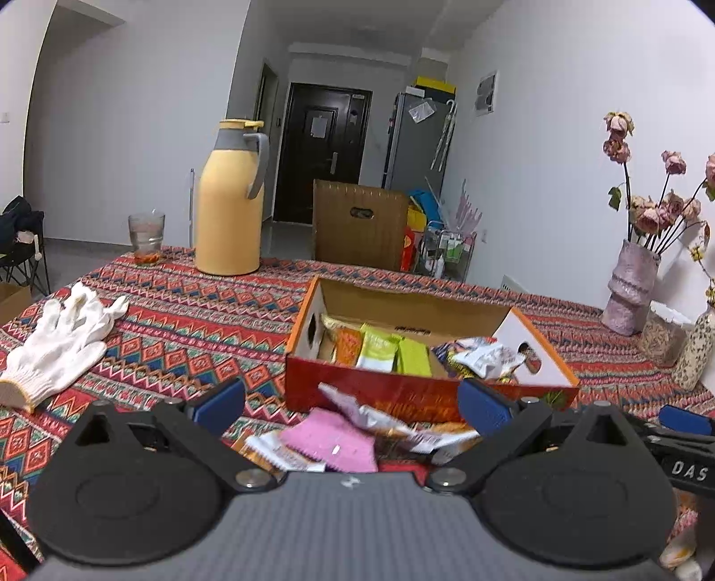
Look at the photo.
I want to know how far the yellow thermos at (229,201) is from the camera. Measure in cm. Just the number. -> 57.7
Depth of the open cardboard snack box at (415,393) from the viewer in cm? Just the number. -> 30.4
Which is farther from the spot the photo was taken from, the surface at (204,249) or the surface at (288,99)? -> surface at (288,99)
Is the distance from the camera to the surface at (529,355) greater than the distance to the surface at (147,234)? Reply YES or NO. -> NO.
